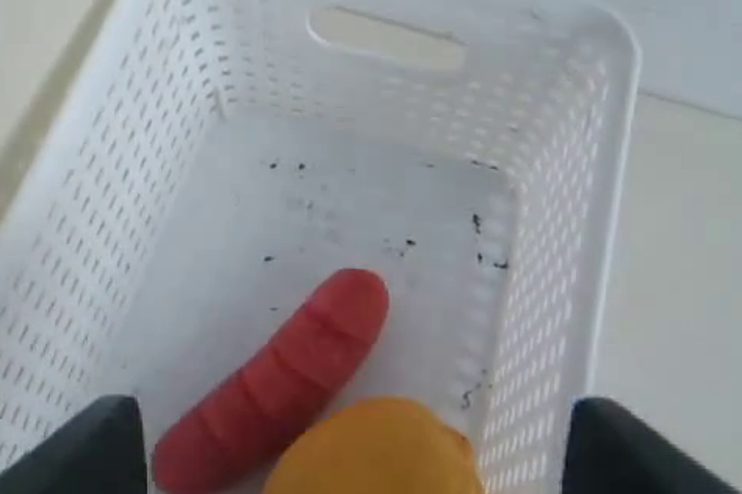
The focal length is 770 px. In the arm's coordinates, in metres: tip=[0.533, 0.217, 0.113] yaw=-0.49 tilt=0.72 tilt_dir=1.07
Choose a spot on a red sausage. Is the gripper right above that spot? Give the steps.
Red sausage: at (270, 400)
Where the gripper would land: (346, 484)
Error right in the picture ≈ -0.023 m
Error up in the picture ≈ 0.025 m
Picture right, in the arm's axes = (cos(yaw), sin(yaw)) = (cos(-0.49), sin(-0.49)) = (0.882, -0.471)
Picture up, in the arm's axes = (-sin(yaw), cos(yaw)) = (0.471, 0.882)
Move = error right · picture right + error up · picture up = -0.023 · (0.882, -0.471) + 0.025 · (0.471, 0.882) = (-0.009, 0.033) m
New position = tip + move = (0.533, 0.217) + (-0.009, 0.033) = (0.524, 0.250) m
Length of the move = √((-0.009)² + 0.033²) = 0.034 m
Lined up (within 0.02 m)? 0.034 ≥ 0.02, so no
